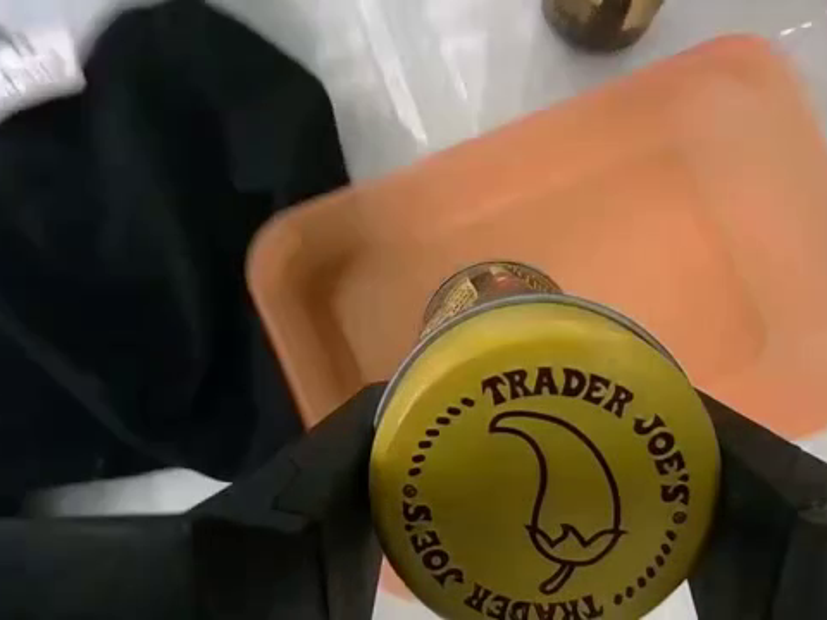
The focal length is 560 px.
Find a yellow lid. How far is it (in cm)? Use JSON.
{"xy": [545, 453], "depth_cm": 7.0}
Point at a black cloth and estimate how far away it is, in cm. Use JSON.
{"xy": [97, 367], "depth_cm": 19.4}
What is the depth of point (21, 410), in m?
0.190
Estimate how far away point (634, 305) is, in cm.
23.5
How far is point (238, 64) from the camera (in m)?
0.221
